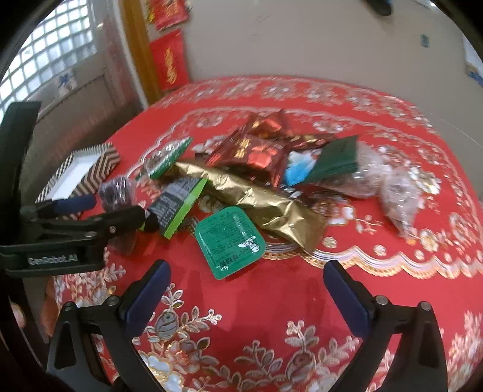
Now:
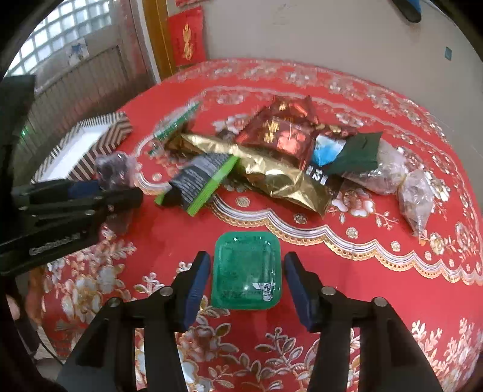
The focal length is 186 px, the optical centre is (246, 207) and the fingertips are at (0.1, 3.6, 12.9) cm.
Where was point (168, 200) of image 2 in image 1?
[148, 226]
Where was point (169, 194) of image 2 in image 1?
[148, 220]
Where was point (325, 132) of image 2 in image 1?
[300, 143]
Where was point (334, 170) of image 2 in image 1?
[310, 180]
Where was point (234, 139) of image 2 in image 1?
[207, 160]
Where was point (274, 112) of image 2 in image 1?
[248, 130]
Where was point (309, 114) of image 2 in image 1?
[283, 127]
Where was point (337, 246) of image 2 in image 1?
[313, 257]
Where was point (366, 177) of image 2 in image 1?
[341, 183]
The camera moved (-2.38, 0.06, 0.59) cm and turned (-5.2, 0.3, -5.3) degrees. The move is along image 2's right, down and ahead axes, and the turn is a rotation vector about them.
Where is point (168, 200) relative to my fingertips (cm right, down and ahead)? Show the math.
Match in image 1: (148, 226)
Lens distortion: too large to triangulate
Depth by eye: about 15.6 cm
Right of the camera: about -7.0 cm
Down from the camera: about -0.6 cm
Offset = (right, down, depth) - fingertips = (-7.0, -0.6, 15.6) - (0.1, 3.6, 12.9) = (-7.1, -4.2, 2.7) cm
Between the fingers? no
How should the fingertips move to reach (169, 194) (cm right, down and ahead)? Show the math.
Match in image 1: (148, 220)
Lens distortion: too large to triangulate
Depth by eye: about 15.0 cm
Right of the camera: about -6.6 cm
Down from the camera: about -1.1 cm
Offset = (right, down, depth) - fingertips = (-6.6, -1.1, 15.0) - (0.1, 3.6, 12.9) = (-6.7, -4.7, 2.1) cm
Between the fingers? no
